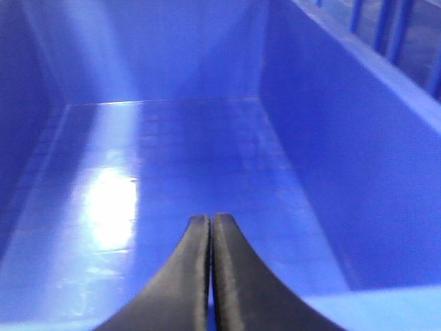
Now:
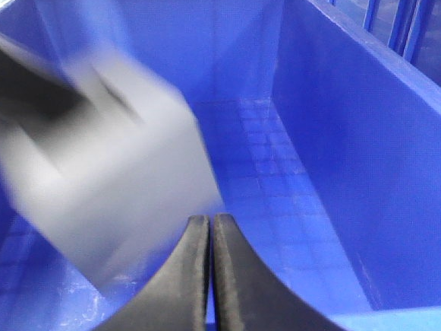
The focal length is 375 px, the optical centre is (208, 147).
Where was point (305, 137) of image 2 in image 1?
[291, 134]
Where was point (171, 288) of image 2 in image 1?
on the gripper
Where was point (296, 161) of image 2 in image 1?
[282, 158]
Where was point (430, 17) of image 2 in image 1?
[412, 15]
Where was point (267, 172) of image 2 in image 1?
[254, 168]
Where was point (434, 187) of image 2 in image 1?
[410, 183]
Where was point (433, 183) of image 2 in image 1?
[409, 179]
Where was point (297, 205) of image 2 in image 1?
[283, 201]
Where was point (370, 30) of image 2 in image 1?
[356, 27]
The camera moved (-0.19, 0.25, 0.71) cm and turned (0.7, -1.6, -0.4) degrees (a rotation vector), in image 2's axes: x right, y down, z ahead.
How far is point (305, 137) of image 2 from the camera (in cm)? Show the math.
Same point in image 1: (291, 134)
Lens distortion: small
Corrected for the turn = (291, 134) rotated by (-0.7, 1.6, 0.4) degrees = (302, 139)
Disparity in x = 302 - 305 = -3 px, too small to triangulate
Estimated depth ≈ 41.9 cm
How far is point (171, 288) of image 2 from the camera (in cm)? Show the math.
Same point in image 1: it moves with the camera, so can't triangulate
Estimated depth ≈ 7.7 cm
